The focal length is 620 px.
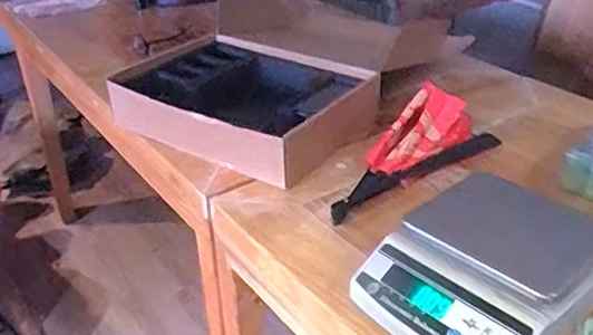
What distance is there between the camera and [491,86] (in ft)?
3.826

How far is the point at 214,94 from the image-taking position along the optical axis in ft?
3.668

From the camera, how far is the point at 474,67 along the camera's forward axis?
1.199 meters

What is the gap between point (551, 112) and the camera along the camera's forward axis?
104.3cm

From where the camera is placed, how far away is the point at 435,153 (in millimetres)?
911

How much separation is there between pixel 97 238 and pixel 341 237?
143.2cm

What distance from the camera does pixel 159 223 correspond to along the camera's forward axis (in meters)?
2.077

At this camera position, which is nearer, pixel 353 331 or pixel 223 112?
pixel 353 331

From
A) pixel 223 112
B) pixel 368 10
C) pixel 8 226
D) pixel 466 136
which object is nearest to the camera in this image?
pixel 466 136

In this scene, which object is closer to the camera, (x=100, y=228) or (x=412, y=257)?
(x=412, y=257)

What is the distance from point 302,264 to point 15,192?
1.590m

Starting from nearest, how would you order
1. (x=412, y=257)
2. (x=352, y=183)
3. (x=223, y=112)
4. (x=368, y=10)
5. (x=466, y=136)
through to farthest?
(x=412, y=257)
(x=352, y=183)
(x=466, y=136)
(x=223, y=112)
(x=368, y=10)

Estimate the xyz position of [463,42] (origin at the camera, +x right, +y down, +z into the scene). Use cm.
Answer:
(32.4, -24.1, 121.3)

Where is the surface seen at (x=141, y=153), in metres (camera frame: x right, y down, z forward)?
(-0.254, -0.023, 1.020)

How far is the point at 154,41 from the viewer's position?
1382 mm

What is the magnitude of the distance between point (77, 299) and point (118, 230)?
1.186 feet

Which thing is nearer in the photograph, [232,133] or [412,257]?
[412,257]

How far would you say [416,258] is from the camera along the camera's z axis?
2.190 feet

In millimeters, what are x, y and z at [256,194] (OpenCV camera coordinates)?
(-56, 38, 877)

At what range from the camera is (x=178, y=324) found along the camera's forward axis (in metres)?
1.661

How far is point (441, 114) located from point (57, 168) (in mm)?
1583

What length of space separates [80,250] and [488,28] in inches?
57.96

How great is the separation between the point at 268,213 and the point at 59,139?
1.520 m
